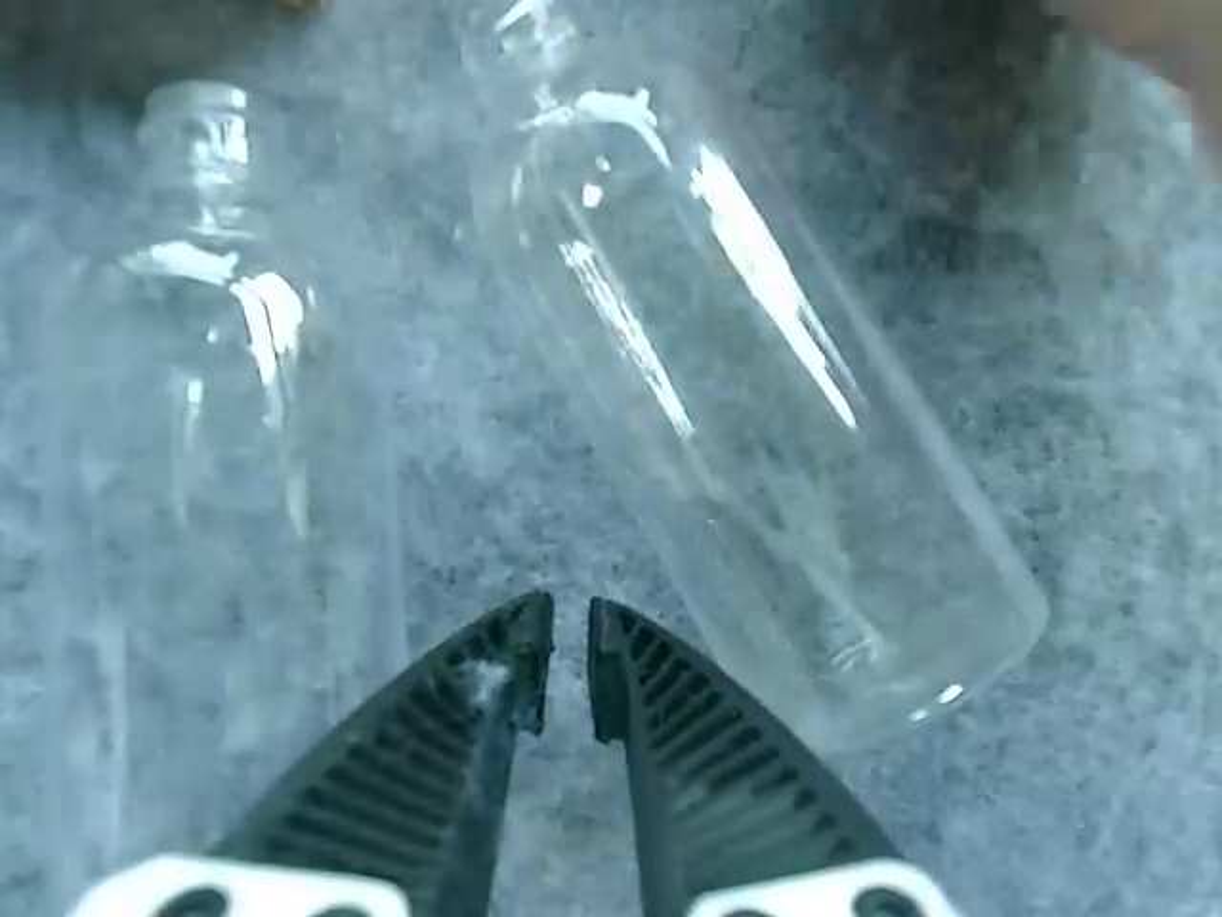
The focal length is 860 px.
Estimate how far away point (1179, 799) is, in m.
0.140
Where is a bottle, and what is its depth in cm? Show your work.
Location: (850, 577)
Opposite edges: (587, 427), (837, 276)
Span in pixels = √((837 − 587)² + (427 − 276)²) = 292 px
Real span ≈ 4.9 cm
Distance from the camera = focal length × real span ÷ span in pixels = 860 × 4.9 ÷ 292 = 14.4 cm
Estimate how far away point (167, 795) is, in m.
0.124
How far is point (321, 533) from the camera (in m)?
0.131
